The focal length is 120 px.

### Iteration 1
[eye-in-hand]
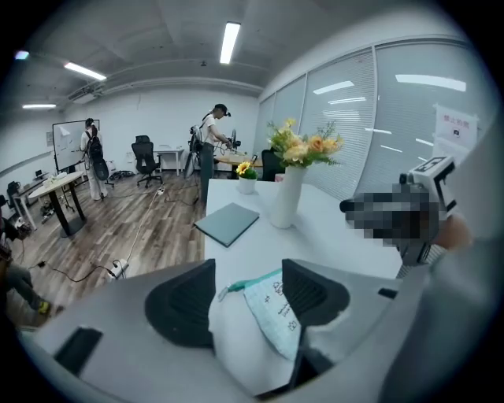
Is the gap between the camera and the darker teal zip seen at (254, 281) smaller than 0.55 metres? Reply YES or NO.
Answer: YES
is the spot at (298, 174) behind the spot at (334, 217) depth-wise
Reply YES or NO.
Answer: NO
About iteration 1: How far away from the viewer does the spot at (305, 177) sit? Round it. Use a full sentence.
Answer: From where the picture was taken, the spot at (305, 177) is about 1.50 metres away.
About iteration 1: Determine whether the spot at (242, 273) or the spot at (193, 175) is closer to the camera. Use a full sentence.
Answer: Between the spot at (193, 175) and the spot at (242, 273), the nearer to the camera turns out to be the spot at (242, 273).

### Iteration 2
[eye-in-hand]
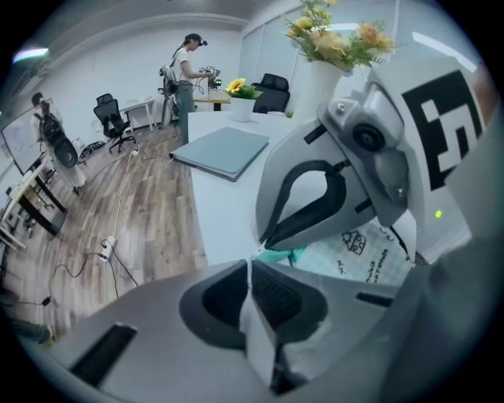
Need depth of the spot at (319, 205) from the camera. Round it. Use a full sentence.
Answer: In this image, the depth of the spot at (319, 205) is roughly 0.11 metres.
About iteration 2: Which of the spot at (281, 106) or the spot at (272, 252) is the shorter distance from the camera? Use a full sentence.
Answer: The nearer to the camera, of the spot at (281, 106) and the spot at (272, 252), is the spot at (272, 252).
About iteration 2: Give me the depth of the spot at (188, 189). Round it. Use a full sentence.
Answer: The range from the camera to the spot at (188, 189) is 1.13 metres.
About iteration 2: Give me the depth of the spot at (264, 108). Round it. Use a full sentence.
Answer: The distance from the camera to the spot at (264, 108) is 1.24 metres.
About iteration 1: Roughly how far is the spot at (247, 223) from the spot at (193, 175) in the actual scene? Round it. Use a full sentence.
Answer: As the crow flies, the spot at (247, 223) to the spot at (193, 175) is 3.27 metres.
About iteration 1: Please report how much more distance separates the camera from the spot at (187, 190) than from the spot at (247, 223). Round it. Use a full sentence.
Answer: The spot at (187, 190) is farther from the camera than the spot at (247, 223) by 1.85 metres.
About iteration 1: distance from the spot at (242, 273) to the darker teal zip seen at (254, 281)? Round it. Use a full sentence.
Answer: The distance from the spot at (242, 273) to the darker teal zip seen at (254, 281) is 0.04 metres.
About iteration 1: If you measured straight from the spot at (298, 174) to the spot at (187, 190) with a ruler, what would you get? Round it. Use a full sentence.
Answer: distance from the spot at (298, 174) to the spot at (187, 190) is roughly 2.40 metres
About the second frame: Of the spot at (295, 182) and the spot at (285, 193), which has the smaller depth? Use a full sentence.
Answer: The nearer to the camera, of the spot at (295, 182) and the spot at (285, 193), is the spot at (285, 193).
